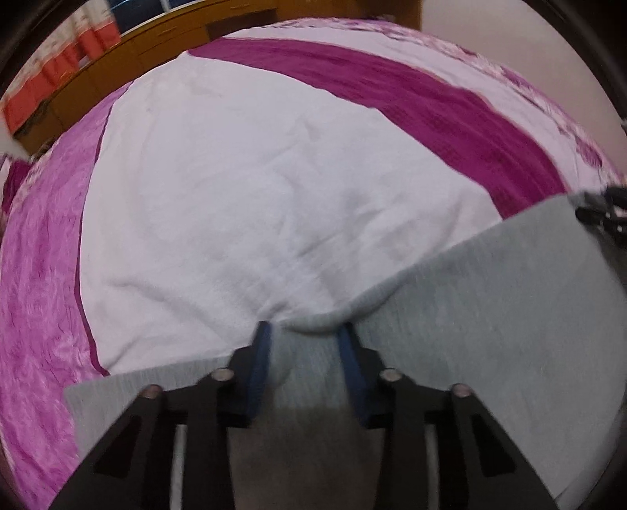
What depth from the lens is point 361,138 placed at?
5.74 inches

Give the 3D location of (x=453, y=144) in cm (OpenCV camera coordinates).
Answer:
(11.4, -9.3, 13.8)

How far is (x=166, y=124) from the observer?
0.202 metres

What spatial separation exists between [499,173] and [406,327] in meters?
0.142

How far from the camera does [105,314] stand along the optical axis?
0.112 metres

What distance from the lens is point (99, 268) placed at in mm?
126

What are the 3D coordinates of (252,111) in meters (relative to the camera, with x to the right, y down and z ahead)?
(-0.046, -0.142, 0.182)

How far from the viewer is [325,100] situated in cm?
17.8

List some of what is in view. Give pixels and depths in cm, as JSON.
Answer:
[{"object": "bedspread", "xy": [234, 176], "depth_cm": 14.2}]

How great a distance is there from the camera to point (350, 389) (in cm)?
7.8

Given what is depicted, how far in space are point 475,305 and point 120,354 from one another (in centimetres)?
18.7

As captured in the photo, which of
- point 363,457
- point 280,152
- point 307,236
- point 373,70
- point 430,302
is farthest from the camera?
point 373,70

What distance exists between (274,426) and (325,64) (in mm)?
370

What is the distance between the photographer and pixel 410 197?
11.9cm

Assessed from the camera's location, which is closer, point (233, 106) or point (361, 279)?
point (361, 279)

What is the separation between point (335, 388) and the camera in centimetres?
8.7

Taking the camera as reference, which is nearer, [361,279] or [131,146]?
[361,279]

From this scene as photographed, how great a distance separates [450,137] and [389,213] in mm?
104
